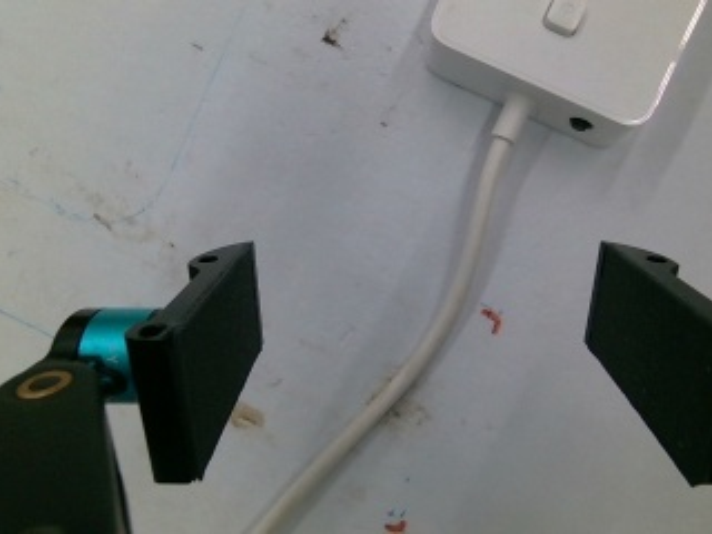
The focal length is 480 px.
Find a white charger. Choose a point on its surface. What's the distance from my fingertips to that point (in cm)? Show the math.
Where the fingertips would meet: pixel (424, 299), depth ≈ 11.4 cm
White charger: pixel (584, 54), depth ≈ 16.9 cm
Forward = object depth − fingertip depth = 16.9 − 11.4 = 5.5 cm
Right of the fingertips ≈ 6.1 cm
Down from the fingertips ≈ -8.2 cm
Distance = √(forward² + right² + down²) = √(5.5² + 6.1² + (-8.2)²) = 11.6 cm
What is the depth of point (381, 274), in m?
0.204
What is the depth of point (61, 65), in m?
0.211
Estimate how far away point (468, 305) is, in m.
0.202
